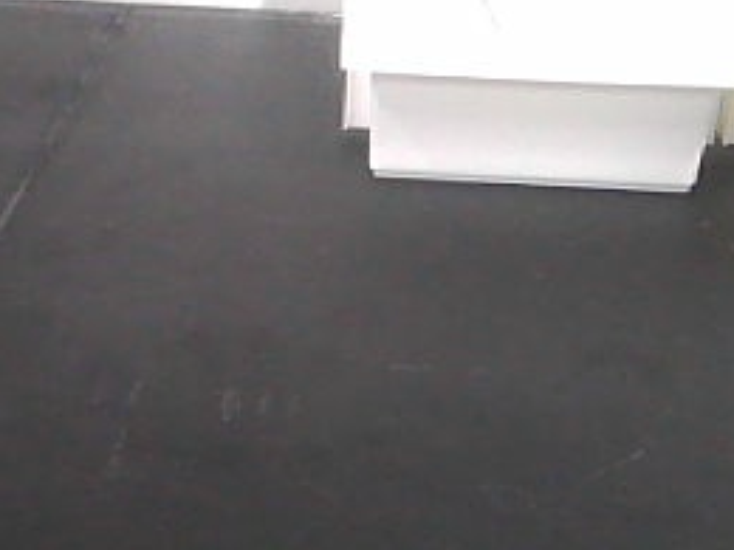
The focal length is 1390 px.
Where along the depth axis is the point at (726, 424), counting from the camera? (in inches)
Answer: 16.6 in
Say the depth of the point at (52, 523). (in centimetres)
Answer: 36.4 cm
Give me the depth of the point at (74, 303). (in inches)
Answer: 18.3 in
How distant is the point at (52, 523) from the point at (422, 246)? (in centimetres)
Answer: 19.4 cm
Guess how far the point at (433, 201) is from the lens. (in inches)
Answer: 21.4 in
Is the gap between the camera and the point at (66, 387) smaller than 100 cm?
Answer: yes
